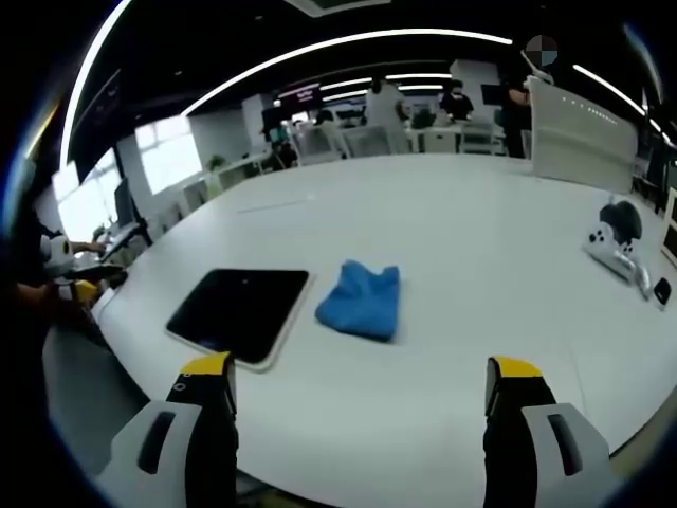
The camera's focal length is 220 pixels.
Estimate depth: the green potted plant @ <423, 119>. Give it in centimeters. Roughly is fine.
approximately 276 centimetres
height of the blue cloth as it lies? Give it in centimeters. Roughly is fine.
approximately 2 centimetres
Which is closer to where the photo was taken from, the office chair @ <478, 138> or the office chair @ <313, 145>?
the office chair @ <313, 145>
